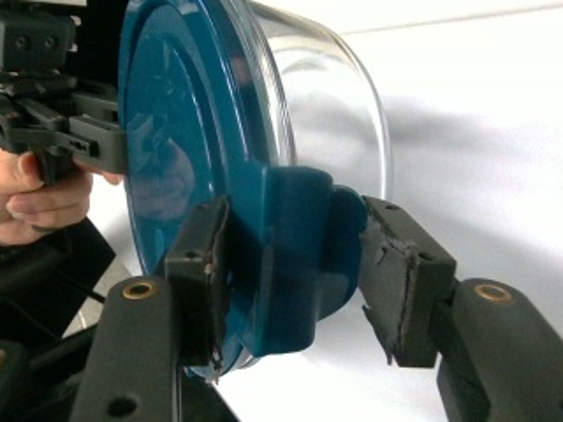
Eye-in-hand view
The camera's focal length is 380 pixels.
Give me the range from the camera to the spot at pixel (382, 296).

8.4 cm

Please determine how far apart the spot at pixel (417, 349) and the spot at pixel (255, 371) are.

16.8 cm

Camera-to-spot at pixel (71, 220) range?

27.7 cm

